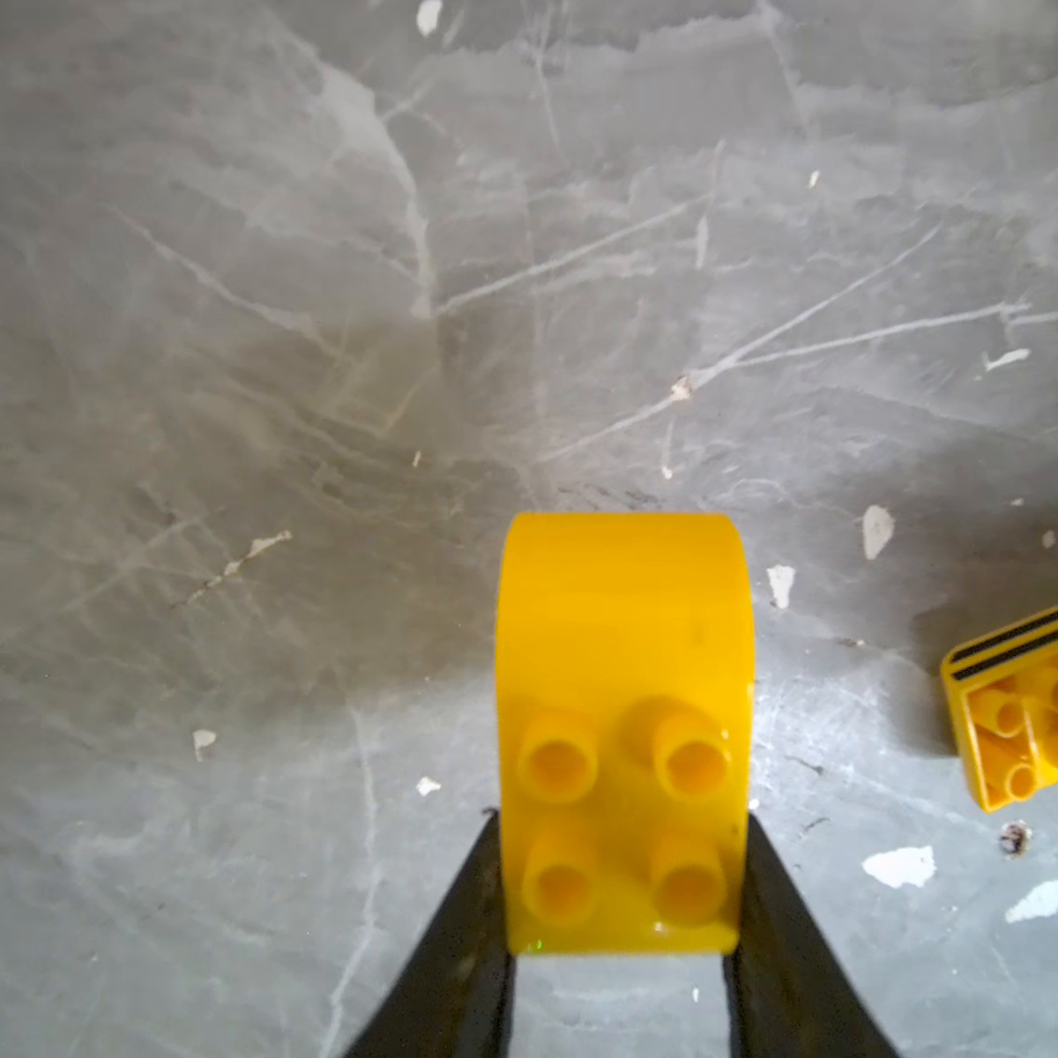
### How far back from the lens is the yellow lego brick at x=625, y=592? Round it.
7 cm

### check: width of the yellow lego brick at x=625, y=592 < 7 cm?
yes

